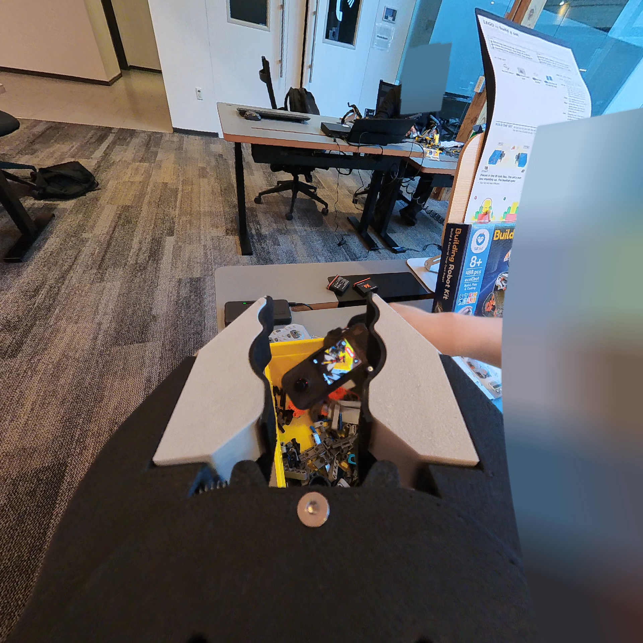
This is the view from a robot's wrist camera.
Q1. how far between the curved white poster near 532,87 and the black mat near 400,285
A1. The segment joining the curved white poster near 532,87 and the black mat near 400,285 has a length of 451 millimeters.

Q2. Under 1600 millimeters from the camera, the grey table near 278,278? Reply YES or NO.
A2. YES

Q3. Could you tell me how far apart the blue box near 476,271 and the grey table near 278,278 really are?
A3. The real-world distance between the blue box near 476,271 and the grey table near 278,278 is approximately 433 millimeters.

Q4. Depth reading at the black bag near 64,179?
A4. Measured from the camera, the black bag near 64,179 is 2125 millimeters away.

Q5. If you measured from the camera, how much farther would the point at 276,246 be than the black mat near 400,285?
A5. The extra depth of the point at 276,246 over the black mat near 400,285 is 1361 millimeters.

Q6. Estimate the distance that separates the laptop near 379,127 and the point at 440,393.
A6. The real-world distance between the laptop near 379,127 and the point at 440,393 is approximately 1816 millimeters.

